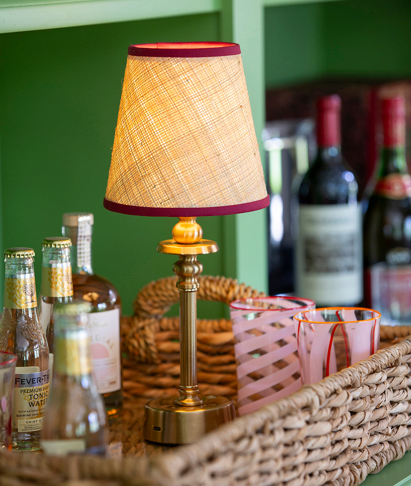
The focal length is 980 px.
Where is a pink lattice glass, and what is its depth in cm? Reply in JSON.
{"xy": [265, 348], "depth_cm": 83.2}
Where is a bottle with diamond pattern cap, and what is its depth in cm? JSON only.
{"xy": [98, 311], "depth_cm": 84.5}
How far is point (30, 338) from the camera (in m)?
0.753
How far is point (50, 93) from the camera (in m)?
0.959
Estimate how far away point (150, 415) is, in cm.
79.4
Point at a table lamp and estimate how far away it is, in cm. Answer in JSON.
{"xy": [185, 182], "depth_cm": 71.8}
